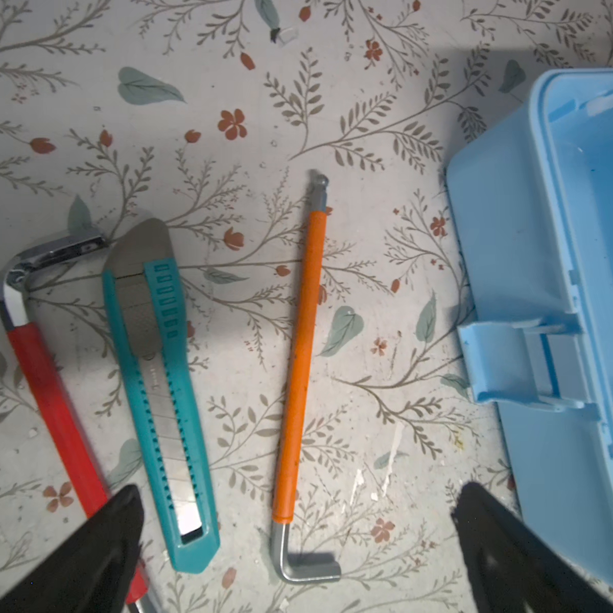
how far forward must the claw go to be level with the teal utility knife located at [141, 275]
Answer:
Looks like 90 millimeters.
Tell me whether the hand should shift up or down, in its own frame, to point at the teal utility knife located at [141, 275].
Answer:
Go up.
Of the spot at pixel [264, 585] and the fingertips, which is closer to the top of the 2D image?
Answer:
The fingertips are closer to the top edge than the spot at pixel [264, 585].
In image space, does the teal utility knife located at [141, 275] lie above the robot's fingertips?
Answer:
Yes.
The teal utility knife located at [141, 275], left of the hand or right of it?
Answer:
Confirmed: left.
